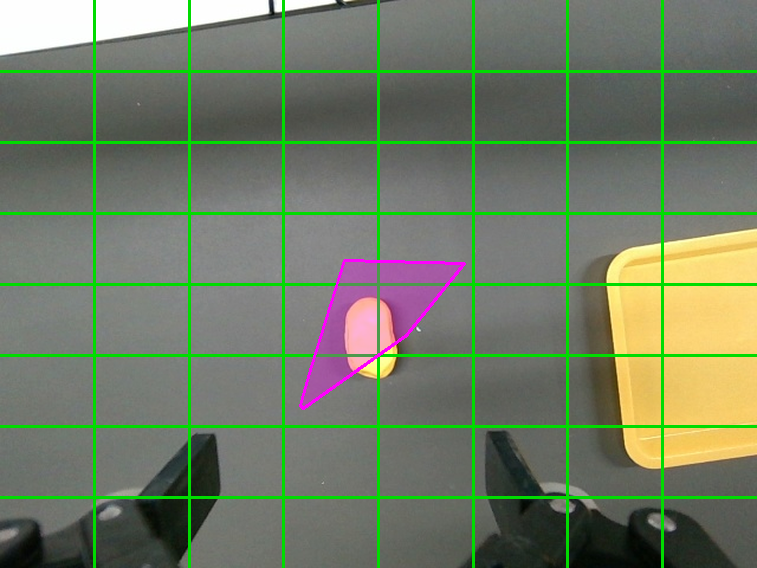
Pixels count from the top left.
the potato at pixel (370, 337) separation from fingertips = 343 mm
